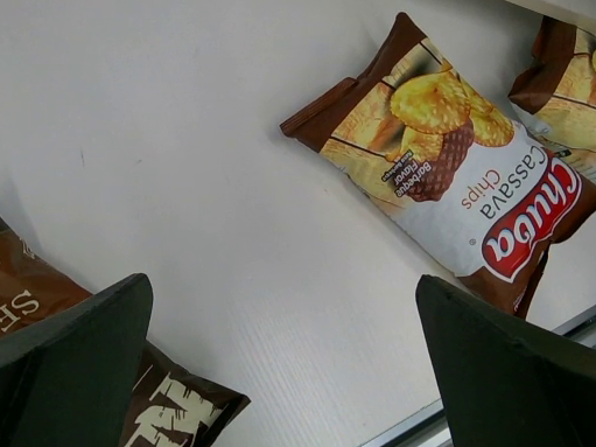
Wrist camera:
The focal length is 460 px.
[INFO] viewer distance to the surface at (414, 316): 16.5 in
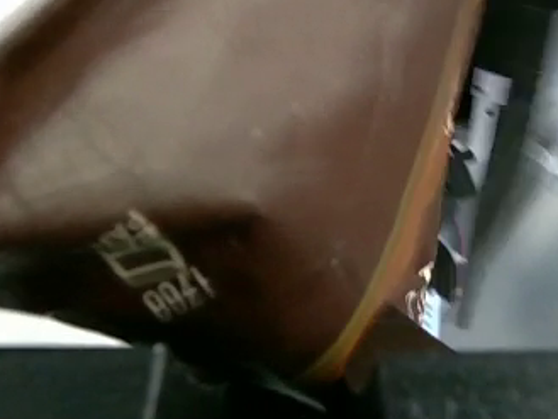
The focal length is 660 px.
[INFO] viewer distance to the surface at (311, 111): 2.9 in
